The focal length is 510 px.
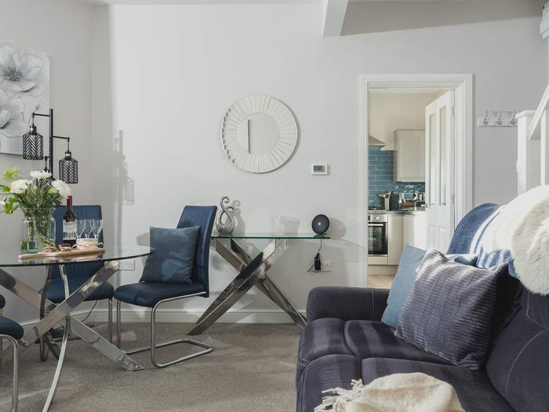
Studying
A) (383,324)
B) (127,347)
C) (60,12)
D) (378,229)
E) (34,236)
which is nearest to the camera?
(383,324)

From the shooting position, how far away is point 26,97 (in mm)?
3879

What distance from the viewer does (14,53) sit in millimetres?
3815

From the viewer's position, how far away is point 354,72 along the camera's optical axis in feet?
13.9

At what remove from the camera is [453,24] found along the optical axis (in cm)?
421

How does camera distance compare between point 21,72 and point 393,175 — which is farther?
point 393,175

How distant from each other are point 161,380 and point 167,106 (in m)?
2.37

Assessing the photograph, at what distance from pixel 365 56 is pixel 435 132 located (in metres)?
1.12

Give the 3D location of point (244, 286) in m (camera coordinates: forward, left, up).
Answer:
(3.94, 0.23, -0.62)

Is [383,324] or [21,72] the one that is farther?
[21,72]

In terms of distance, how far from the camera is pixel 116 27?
4372 mm

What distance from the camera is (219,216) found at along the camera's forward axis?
4199 millimetres

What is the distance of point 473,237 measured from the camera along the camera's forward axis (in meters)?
2.16

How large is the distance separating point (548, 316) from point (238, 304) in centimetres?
319

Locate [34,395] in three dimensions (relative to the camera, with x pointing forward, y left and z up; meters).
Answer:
(2.61, 1.21, -0.96)

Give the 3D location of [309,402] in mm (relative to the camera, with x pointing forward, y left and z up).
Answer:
(1478, -103, -571)

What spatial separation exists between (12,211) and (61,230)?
2.77ft

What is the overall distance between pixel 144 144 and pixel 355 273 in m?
2.10

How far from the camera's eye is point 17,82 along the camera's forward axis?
3826 mm

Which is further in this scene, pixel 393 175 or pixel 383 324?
pixel 393 175

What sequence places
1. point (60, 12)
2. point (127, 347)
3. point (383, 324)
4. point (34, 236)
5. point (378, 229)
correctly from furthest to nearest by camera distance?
1. point (378, 229)
2. point (60, 12)
3. point (127, 347)
4. point (34, 236)
5. point (383, 324)

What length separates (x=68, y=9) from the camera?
4.21m

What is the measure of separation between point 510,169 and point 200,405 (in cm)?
316
